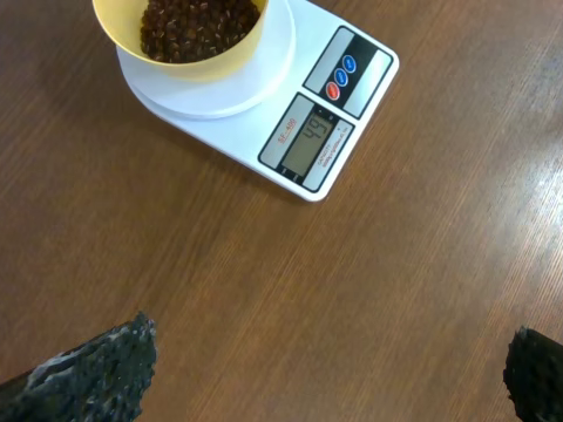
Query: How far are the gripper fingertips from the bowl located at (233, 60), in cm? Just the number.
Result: 23.5
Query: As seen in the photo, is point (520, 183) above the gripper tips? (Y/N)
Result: Y.
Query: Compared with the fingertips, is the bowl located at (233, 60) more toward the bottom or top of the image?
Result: Top.
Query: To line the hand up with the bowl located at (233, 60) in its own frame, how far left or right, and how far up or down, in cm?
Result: left: 7.3 / up: 5.0
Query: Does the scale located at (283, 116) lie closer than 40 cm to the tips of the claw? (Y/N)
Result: Y.
